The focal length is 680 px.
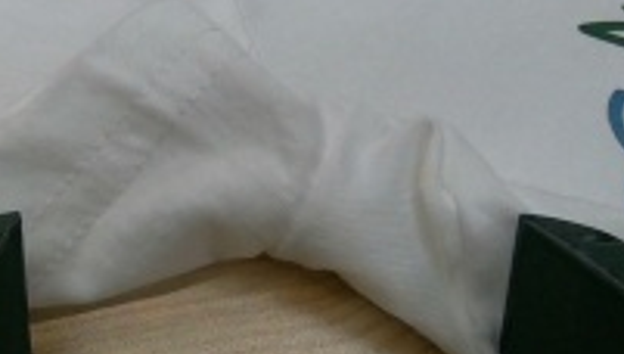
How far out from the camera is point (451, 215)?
0.096 meters

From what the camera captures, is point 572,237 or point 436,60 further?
point 436,60

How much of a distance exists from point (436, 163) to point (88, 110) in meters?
0.050

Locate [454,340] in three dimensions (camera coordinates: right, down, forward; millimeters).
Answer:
(19, 23, 96)

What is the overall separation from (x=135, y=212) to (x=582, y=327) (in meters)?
0.058

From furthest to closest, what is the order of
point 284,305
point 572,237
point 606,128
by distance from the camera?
point 606,128 > point 284,305 > point 572,237

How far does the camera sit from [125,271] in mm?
93

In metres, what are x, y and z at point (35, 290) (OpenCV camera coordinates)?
(-0.039, 0.016, 0.091)

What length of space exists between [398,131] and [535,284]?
1.17 inches

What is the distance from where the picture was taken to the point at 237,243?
101 mm

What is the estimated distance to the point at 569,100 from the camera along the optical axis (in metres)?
0.144

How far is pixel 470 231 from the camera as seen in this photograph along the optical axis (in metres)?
0.097

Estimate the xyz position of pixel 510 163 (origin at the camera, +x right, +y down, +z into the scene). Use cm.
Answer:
(3.6, -0.2, 13.3)

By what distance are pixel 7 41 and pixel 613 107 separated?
11.9cm

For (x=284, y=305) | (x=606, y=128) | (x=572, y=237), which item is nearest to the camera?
(x=572, y=237)

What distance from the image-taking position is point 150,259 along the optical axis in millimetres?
94

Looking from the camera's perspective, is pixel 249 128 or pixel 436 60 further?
pixel 436 60

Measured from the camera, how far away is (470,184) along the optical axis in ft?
0.328

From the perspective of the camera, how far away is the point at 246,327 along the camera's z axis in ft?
0.354

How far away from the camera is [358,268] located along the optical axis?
0.315 feet

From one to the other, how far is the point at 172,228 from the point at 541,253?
48mm
